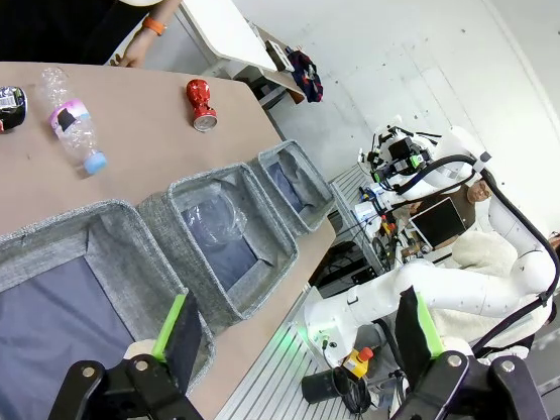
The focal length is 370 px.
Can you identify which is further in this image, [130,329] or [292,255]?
[292,255]

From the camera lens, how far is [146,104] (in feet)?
2.176

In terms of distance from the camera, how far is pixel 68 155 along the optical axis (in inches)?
17.82

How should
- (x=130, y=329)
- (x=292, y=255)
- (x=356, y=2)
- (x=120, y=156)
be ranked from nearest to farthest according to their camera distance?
(x=130, y=329) → (x=120, y=156) → (x=292, y=255) → (x=356, y=2)

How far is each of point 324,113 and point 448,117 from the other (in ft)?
4.080

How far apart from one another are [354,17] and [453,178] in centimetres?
299.0

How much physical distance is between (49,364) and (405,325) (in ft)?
1.153

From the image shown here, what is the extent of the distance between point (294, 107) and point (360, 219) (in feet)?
6.689

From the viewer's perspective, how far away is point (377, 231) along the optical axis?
2111 mm

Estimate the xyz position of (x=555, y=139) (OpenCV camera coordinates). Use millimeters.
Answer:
(2690, -672, 2819)

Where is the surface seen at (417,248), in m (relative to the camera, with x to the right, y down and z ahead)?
(1.017, 0.290, 2.585)

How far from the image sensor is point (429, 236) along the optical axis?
9.386 ft

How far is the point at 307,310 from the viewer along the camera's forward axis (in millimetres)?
1057

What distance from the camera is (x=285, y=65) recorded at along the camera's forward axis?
89.27 inches

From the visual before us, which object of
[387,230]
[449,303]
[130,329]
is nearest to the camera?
[130,329]

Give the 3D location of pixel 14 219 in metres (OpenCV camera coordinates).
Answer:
(-0.305, 0.012, 0.344)

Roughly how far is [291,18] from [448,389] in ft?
12.108

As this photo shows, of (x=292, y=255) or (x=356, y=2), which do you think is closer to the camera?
(x=292, y=255)

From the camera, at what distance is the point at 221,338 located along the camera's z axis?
549mm

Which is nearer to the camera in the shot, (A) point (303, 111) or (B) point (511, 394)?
(B) point (511, 394)

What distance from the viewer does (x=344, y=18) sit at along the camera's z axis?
10.769 feet

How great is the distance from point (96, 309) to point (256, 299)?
27.5 cm

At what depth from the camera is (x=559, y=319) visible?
2.780 m
